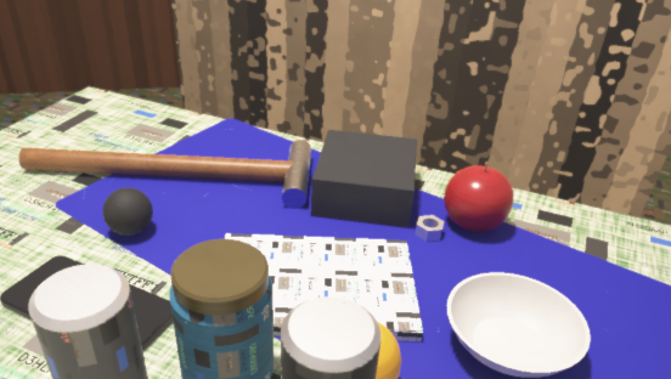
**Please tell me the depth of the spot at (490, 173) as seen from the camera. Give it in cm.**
58.4 cm

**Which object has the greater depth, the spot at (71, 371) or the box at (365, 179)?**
the box at (365, 179)

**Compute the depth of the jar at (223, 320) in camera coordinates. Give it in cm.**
36.1 cm

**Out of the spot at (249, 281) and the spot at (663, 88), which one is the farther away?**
the spot at (663, 88)

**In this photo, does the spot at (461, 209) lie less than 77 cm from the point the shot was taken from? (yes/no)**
yes

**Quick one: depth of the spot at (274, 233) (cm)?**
58.5 cm

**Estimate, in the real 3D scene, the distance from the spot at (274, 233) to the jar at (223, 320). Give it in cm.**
22.7 cm

